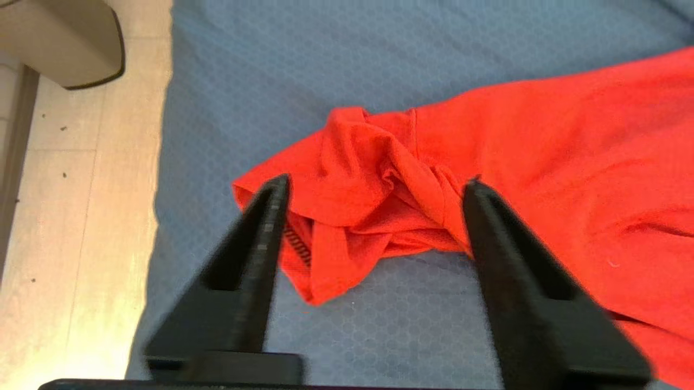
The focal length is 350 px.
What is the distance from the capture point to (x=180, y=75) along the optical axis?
268mm

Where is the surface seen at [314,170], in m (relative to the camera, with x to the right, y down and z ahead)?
(-0.021, -0.017, 0.215)

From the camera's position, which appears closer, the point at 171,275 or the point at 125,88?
the point at 171,275

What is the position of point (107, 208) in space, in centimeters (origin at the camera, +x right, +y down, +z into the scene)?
(-57.2, 2.3, 83.6)

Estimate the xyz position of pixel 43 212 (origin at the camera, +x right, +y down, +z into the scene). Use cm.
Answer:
(-72.5, 3.2, 83.6)

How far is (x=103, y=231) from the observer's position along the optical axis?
82.8 cm

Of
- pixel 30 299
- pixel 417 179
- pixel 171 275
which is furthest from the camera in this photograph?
pixel 30 299

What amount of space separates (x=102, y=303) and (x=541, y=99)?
944 mm

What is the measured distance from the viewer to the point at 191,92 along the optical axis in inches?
10.23

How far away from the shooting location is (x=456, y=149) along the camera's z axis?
0.230m

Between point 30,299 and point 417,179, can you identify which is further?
point 30,299

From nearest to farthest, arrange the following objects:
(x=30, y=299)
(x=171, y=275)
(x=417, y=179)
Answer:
(x=417, y=179), (x=171, y=275), (x=30, y=299)

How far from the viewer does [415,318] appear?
0.219 metres

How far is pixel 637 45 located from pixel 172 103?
35.0 centimetres

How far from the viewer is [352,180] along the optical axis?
0.206 m

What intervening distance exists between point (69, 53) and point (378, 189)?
92.5 centimetres

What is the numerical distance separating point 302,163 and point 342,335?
0.108 metres

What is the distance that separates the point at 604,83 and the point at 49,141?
1.104 meters

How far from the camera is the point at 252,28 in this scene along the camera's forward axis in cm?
26.2

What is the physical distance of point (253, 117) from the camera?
9.73 inches

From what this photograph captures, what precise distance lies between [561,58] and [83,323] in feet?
3.293

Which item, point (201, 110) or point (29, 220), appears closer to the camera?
point (201, 110)

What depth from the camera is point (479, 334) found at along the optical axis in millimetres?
219
